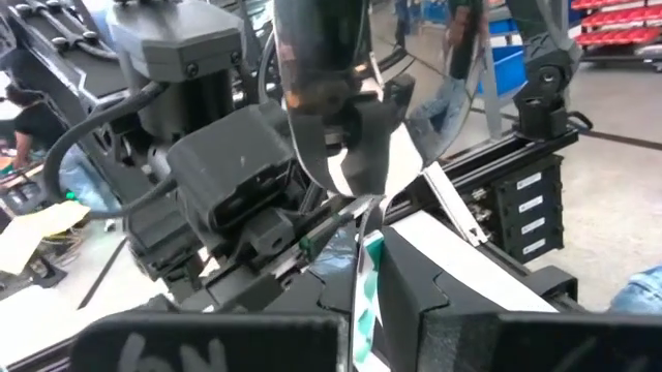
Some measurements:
Taking depth into account, the surface at (156,61) and the surface at (457,246) are 361 mm apart.
The surface at (184,101) and the surface at (409,186) sit about 373 mm from each other.
The real-world distance between the surface at (167,122) and the surface at (640,132) is approximately 2470 mm.
Comparing how far the surface at (156,61) and the surface at (457,246) are from the camera, the farther is the surface at (457,246).
Of the surface at (392,239) and the surface at (184,101), the one with the larger depth is the surface at (184,101).
From the lens, the surface at (409,186) is about 498 mm away.
